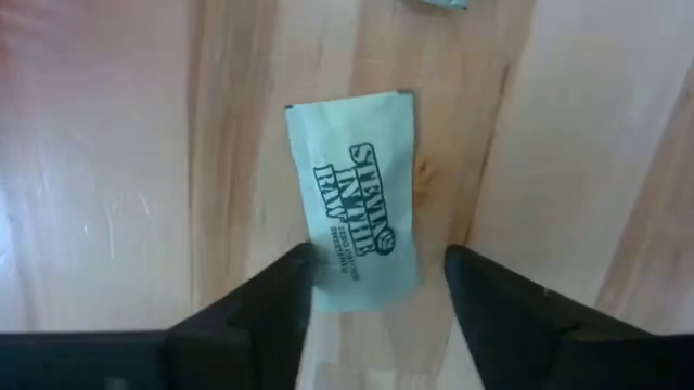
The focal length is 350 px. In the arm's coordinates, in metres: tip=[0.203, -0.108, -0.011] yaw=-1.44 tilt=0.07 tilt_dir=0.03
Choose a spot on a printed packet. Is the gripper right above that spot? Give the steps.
Printed packet: at (352, 211)
Going straight down, the gripper lands at: (382, 259)
Error right in the picture ~ -0.009 m
Error up in the picture ~ 0.018 m
Picture right, in the arm's axes = (cos(yaw), sin(yaw)) = (cos(-1.44), sin(-1.44)) = (0.130, -0.991)
Picture up, in the arm's axes = (-sin(yaw), cos(yaw)) = (0.991, 0.130)
Move = error right * picture right + error up * picture up = -0.009 * (0.130, -0.991) + 0.018 * (0.991, 0.130) = (0.017, 0.011) m
Goal = tip + move = (0.203, -0.108) + (0.017, 0.011) = (0.220, -0.097) m
Length of the move = sqrt(0.017**2 + 0.011**2) = 0.02025 m
Lined up (within 0.02 m)? 0.02025 >= 0.02, so no
